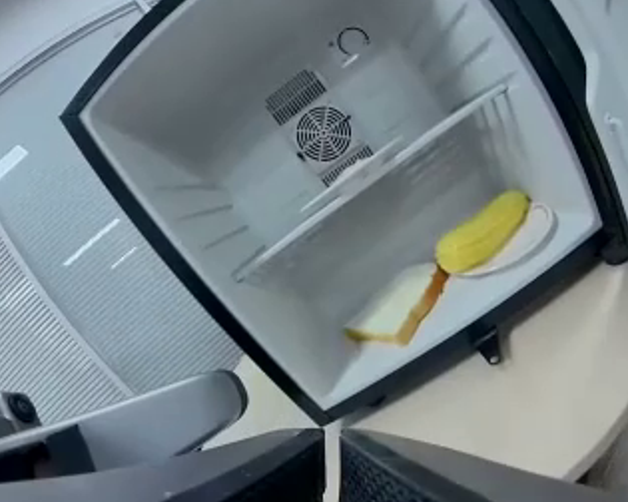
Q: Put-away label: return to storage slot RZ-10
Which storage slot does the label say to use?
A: RZ-10
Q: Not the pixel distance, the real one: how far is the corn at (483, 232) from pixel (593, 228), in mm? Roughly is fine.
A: Approx. 121 mm
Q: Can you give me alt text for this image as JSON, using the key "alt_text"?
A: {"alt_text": "Tilted view into a small open fridge holding a slice of bread and a yellow ear of corn on a white plate"}
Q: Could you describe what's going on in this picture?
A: The view looks into a small open fridge with a light interior and a dark rim, with a shelf across the middle and a round fan grille on the back wall. A slice of bread and a yellow ear of corn on a white plate sit in the lower part. Dark gripper jaws show at the bottom edge of the photo.
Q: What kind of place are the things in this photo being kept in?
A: They are inside a small open fridge with a pale interior.
